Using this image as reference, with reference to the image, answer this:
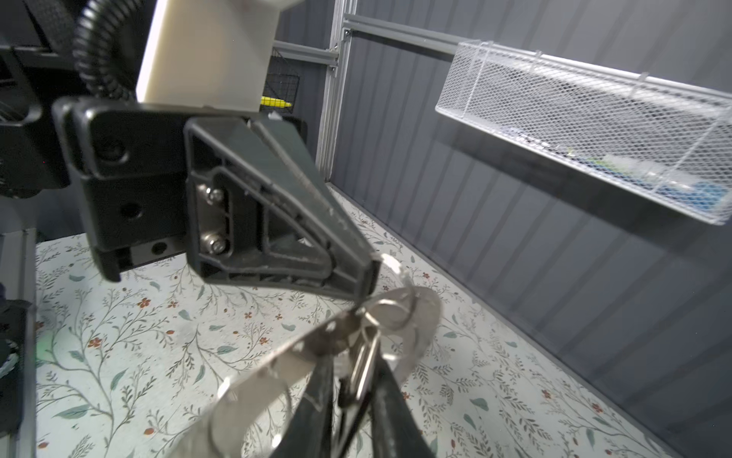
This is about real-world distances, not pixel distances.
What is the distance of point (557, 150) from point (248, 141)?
1.498 feet

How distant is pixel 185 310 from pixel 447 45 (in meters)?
0.708

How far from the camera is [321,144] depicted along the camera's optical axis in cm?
90.2

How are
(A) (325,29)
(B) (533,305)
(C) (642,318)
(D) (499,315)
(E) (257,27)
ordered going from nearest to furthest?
1. (E) (257,27)
2. (C) (642,318)
3. (B) (533,305)
4. (D) (499,315)
5. (A) (325,29)

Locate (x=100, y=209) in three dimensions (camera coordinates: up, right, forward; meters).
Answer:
(0.004, -0.087, 0.088)

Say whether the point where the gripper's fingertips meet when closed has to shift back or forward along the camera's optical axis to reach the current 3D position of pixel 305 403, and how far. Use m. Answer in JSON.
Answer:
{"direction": "back", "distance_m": 0.025}

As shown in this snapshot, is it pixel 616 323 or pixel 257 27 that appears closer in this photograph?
pixel 257 27

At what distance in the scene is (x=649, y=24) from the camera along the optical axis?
360 mm

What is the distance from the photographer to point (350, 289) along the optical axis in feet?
0.279

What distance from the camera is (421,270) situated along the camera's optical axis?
2.179 ft

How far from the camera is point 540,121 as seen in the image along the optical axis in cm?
40.0

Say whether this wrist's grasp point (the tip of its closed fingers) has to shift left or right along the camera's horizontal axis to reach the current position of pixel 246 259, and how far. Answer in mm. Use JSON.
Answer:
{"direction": "left", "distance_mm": 45}

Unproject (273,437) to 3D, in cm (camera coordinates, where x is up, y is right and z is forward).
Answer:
(-26.9, -10.5, 34.2)

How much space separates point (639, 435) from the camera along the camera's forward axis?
44.1 centimetres

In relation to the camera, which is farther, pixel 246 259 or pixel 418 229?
pixel 418 229

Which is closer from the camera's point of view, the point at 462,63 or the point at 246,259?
the point at 246,259

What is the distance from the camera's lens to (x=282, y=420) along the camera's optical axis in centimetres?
36.0

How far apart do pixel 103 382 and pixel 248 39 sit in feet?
1.555

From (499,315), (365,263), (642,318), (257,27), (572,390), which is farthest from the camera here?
(499,315)

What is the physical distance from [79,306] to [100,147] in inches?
20.96

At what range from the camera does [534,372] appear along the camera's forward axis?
496 millimetres

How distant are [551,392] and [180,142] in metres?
0.654

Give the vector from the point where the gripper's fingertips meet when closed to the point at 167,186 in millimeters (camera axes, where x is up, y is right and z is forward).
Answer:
(64, -72, 8)

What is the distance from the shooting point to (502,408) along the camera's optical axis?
16.97 inches

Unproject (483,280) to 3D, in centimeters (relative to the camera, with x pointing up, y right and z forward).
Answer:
(-13.5, 32.6, 63.9)

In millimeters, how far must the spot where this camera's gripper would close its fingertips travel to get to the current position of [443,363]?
459

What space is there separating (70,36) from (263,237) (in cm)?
12.2
